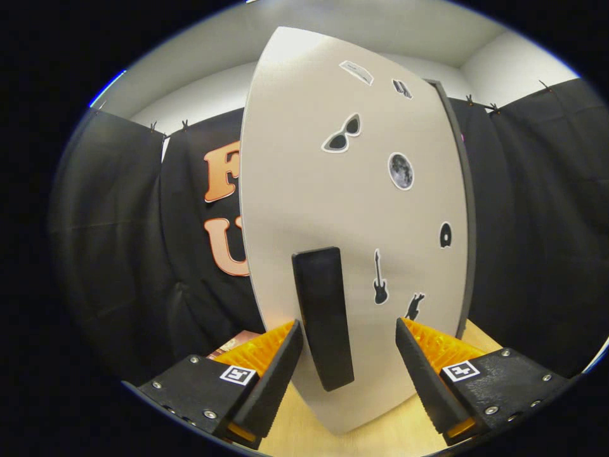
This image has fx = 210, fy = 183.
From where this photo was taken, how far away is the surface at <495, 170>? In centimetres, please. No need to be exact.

Estimated at 65 centimetres.

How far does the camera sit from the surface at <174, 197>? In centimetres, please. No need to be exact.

Its depth is about 90 centimetres.

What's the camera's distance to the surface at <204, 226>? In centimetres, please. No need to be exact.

The camera is 83 centimetres from the surface at <204, 226>.

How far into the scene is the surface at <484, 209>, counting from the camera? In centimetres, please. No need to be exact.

Approximately 68 centimetres.

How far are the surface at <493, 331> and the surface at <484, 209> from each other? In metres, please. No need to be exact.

Estimated: 0.79 metres.

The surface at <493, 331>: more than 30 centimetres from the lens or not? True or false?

true

